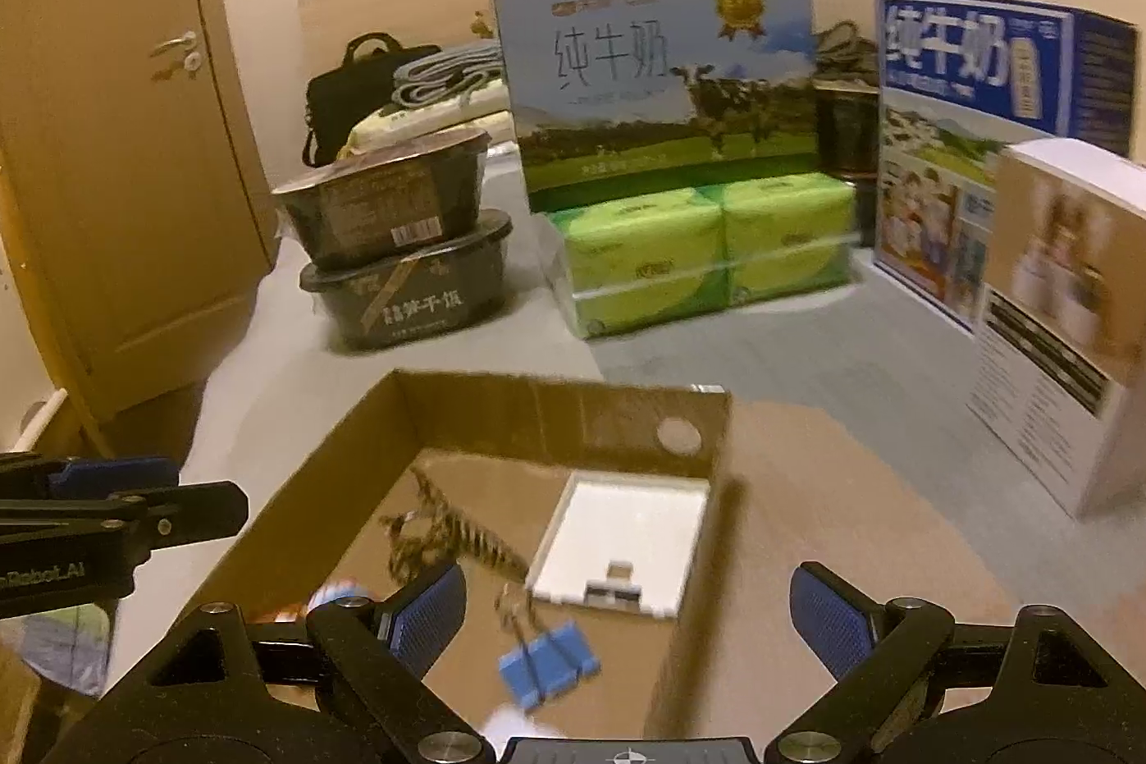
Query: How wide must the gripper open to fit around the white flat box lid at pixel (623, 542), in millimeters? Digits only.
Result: 80
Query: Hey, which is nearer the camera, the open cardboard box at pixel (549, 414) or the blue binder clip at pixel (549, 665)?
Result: blue binder clip
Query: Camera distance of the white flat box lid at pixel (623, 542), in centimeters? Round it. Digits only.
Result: 31
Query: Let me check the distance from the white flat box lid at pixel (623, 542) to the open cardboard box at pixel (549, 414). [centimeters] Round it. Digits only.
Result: 9
